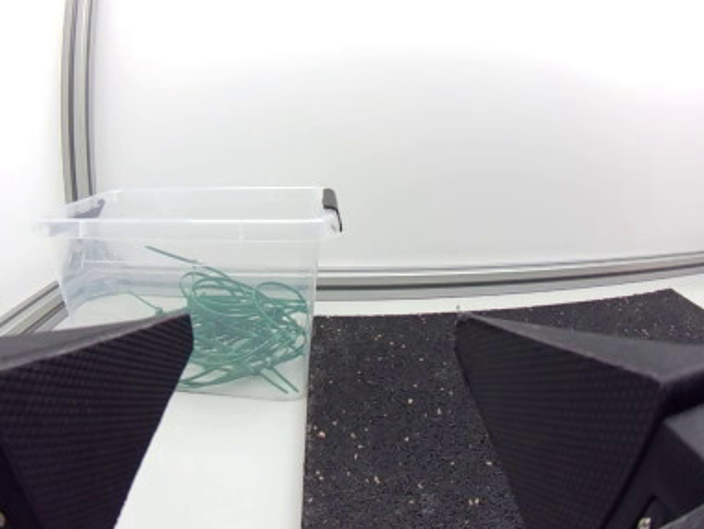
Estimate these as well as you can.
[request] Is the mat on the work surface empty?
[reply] Yes, no objects can be seen resting on the part of the mat in view.
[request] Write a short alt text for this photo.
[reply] A gripper's view of a clear bin of green strips next to a speckled black mat.
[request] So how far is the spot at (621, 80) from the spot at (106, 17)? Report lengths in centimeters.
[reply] approximately 88.9 cm
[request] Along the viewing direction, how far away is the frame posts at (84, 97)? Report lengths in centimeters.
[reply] approximately 50.0 cm
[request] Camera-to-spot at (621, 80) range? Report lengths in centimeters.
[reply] approximately 58.6 cm
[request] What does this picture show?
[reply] Two dark gripper fingers reach into a white-walled workspace, where a clear plastic bin holding thin green strips stands beside a speckled black mat.
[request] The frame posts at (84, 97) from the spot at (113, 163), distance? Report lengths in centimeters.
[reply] approximately 11.9 cm
